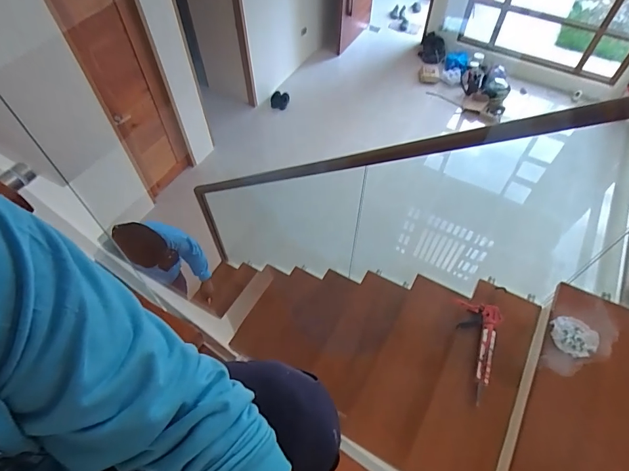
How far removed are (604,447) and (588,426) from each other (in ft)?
0.229

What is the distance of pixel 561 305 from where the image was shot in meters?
1.627

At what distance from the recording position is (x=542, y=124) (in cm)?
121.4

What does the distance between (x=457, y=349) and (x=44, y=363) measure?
1.729m

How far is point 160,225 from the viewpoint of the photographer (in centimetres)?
214.2

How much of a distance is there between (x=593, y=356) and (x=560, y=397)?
0.647ft

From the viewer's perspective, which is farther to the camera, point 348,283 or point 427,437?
point 348,283

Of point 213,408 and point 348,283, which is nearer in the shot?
point 213,408

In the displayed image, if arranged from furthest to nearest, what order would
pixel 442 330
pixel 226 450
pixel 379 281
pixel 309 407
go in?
pixel 379 281 → pixel 442 330 → pixel 309 407 → pixel 226 450

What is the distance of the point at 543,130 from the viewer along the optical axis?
120.7cm

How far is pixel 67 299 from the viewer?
0.701 feet

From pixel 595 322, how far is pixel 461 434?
26.42 inches

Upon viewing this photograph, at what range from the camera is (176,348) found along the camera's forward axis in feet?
0.978

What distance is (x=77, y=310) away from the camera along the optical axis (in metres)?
0.219

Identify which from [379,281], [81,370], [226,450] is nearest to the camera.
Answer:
[81,370]

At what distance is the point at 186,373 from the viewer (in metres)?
0.293

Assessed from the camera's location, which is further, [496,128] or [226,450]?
[496,128]

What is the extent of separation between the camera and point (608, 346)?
4.740 ft

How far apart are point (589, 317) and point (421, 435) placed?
80.1 cm

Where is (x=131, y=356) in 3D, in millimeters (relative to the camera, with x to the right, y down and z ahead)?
(-118, 78, 253)

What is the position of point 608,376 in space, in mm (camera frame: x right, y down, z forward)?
(1055, 507, 1403)

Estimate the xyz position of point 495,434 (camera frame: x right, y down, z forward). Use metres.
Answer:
(0.664, 0.731, 1.437)

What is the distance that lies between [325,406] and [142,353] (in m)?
0.211
